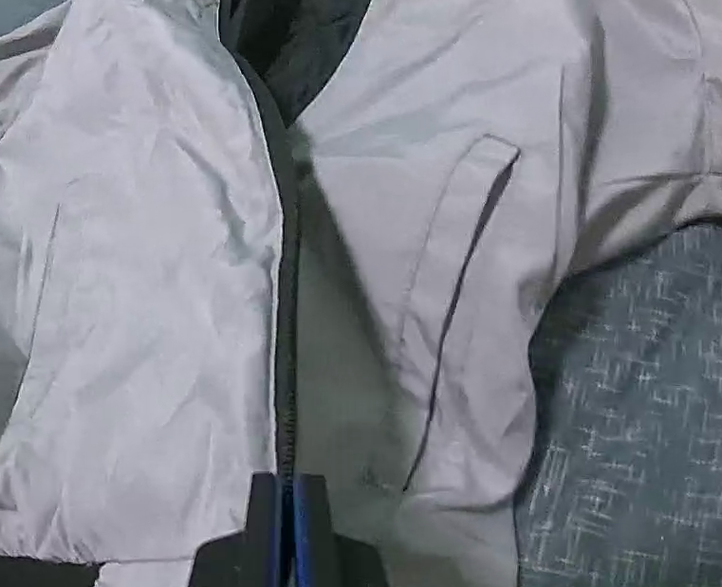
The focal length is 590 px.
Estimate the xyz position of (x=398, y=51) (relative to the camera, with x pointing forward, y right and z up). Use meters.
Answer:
(0.269, 0.021, 0.119)

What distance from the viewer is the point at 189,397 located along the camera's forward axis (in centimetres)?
16.0

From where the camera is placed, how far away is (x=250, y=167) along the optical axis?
184 millimetres

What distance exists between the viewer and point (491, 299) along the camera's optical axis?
0.582 feet

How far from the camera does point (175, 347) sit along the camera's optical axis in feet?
0.558

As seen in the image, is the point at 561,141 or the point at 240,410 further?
the point at 561,141

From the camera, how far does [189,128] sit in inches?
8.12

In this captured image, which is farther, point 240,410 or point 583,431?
point 583,431

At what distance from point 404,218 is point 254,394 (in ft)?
0.269

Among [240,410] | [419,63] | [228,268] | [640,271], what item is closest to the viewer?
[240,410]

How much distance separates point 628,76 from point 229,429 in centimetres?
21.1

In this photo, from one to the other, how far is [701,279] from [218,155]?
0.191m

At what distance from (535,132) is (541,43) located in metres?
0.054

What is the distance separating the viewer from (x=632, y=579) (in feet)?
0.528

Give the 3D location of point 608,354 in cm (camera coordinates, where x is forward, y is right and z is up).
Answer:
(20.3, 9.3, -2.1)

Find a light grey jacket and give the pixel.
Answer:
(135, 225)

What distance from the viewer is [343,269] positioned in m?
0.199

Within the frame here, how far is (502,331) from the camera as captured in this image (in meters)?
0.175
